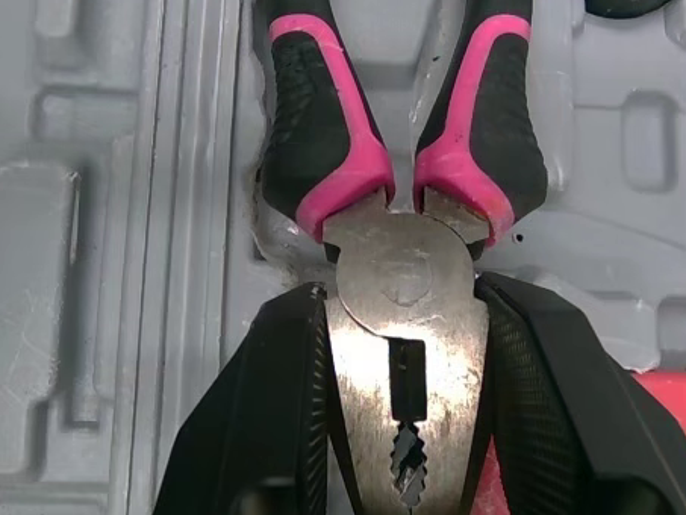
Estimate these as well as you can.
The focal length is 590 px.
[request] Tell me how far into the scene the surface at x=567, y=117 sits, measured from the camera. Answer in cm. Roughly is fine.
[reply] About 13 centimeters.
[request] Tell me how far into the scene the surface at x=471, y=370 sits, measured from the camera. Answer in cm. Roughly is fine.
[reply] About 8 centimeters.
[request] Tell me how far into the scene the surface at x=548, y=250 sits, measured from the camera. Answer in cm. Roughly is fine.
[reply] About 13 centimeters.
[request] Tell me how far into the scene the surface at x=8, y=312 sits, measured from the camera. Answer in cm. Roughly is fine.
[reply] About 12 centimeters.
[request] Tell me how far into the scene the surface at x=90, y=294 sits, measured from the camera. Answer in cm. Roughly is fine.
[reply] About 12 centimeters.
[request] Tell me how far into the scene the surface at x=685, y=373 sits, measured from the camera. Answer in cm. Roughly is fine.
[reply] About 12 centimeters.
